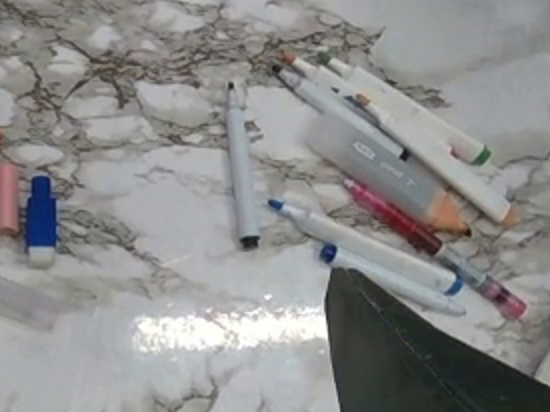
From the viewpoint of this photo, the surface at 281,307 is 38.6cm away.
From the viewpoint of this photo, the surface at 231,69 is 41.2cm away.
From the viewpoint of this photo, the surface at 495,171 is 46.3cm away.
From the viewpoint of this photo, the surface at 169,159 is 38.3cm away.
